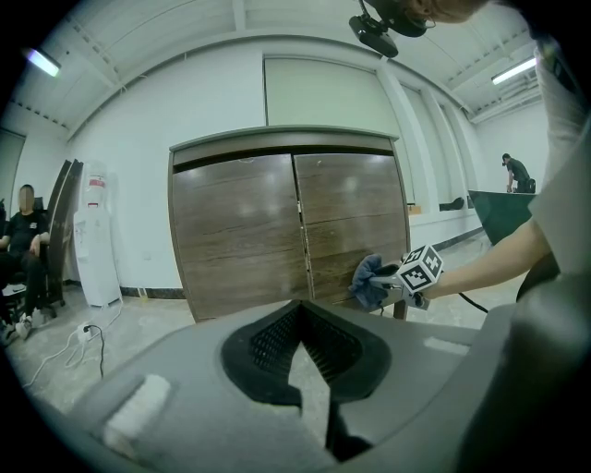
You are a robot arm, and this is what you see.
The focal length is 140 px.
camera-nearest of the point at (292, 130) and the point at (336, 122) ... the point at (292, 130)
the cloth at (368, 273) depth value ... 37.0 cm
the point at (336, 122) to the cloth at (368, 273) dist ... 140.1 cm
